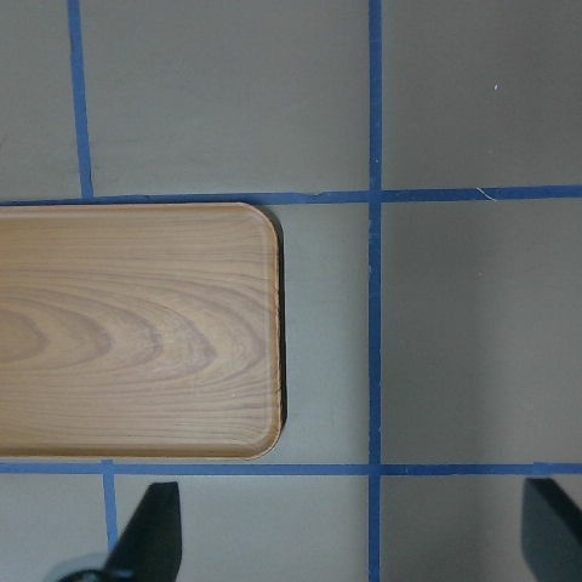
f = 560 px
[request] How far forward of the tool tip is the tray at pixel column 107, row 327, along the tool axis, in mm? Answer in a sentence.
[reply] Along the tool axis, the tray at pixel column 107, row 327 sits beyond the tool tip by 330 millimetres.
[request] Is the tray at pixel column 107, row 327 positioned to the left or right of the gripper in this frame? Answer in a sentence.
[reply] In the photo, the tray at pixel column 107, row 327 is found to the left of the gripper.
